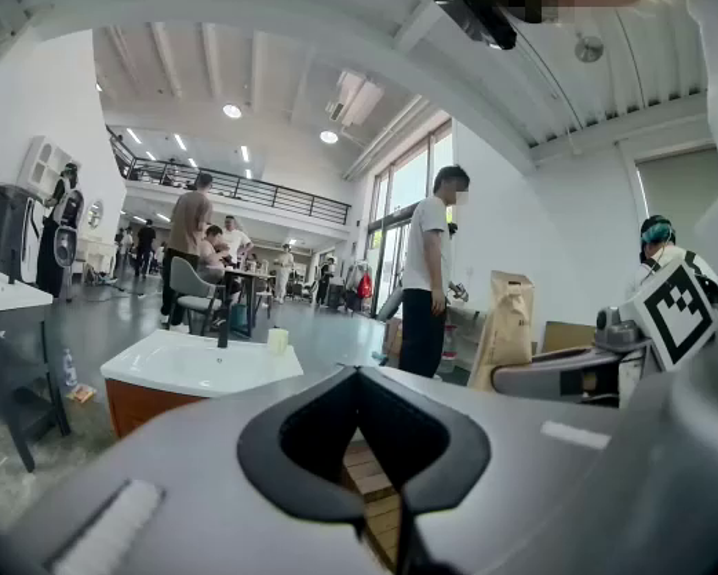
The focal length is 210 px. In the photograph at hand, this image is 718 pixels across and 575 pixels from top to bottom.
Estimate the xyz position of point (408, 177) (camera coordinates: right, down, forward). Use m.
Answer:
(1.260, -2.770, 4.742)

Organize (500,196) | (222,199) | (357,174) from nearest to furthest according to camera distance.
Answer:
(500,196), (222,199), (357,174)

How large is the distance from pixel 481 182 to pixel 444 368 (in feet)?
8.532

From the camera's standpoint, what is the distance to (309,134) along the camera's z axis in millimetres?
6093

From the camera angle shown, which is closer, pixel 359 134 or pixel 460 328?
pixel 460 328

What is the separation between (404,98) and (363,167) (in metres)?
2.576

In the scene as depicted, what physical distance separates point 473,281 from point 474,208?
1074mm

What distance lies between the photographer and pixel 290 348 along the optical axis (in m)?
0.908

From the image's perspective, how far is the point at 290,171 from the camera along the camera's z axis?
6176mm

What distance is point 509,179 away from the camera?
2143mm

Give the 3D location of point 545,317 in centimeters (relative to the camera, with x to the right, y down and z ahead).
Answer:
(193.3, 35.6, 175.6)

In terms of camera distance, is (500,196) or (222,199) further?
(222,199)

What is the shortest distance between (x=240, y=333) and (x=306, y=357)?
3.023ft

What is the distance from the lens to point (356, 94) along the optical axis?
12.359 feet

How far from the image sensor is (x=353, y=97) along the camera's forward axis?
385.6 centimetres

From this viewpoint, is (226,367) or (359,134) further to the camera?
(359,134)

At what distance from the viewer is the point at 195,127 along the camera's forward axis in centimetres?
474.6

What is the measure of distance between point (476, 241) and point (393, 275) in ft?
7.981

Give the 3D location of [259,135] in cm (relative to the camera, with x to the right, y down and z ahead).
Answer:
(-342.2, -512.3, 564.8)

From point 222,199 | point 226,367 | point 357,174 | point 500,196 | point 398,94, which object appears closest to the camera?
point 226,367

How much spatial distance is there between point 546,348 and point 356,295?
4.251 metres

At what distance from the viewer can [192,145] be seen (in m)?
5.335

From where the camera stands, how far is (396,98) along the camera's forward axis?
3924 millimetres
